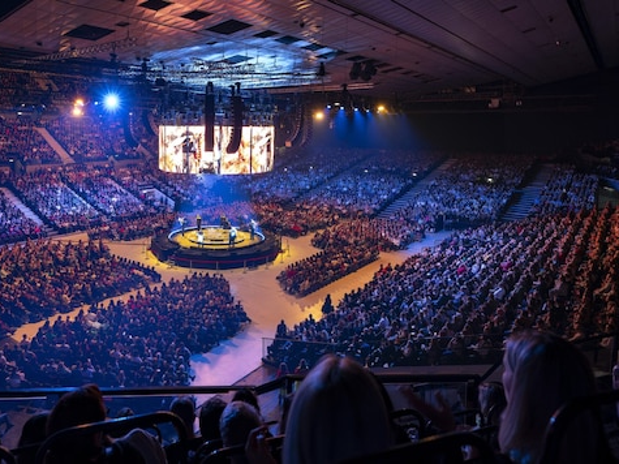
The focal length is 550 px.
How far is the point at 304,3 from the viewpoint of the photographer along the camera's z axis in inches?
386

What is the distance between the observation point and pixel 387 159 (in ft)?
120

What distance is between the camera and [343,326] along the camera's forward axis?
1101 cm

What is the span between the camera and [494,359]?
7.21 meters

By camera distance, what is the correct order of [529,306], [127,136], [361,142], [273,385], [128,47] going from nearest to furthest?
[273,385], [529,306], [128,47], [127,136], [361,142]

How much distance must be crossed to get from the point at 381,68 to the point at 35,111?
14.4 metres

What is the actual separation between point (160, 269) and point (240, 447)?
17037 millimetres

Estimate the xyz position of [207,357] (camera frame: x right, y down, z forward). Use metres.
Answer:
(-2.14, 2.65, 11.59)

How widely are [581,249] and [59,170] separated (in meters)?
25.7

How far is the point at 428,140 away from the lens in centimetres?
3684

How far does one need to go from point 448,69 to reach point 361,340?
14598 millimetres

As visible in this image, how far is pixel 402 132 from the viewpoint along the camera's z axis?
1505 inches

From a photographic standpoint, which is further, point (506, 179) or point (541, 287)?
point (506, 179)

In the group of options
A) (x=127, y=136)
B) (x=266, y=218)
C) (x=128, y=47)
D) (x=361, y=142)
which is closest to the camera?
(x=128, y=47)

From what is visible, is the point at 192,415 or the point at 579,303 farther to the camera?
the point at 579,303

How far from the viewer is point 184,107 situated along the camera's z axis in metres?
17.2

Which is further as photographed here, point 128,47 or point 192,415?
point 128,47

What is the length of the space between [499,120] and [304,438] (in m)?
34.8

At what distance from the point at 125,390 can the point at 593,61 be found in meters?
24.3

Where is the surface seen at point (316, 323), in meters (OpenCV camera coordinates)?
(0.14, 1.95, 11.61)

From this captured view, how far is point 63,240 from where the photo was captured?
21639 mm

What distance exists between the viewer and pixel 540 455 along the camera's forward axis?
59.8 inches

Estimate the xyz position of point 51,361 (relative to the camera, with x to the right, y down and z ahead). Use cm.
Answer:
(-456, 229, 978)
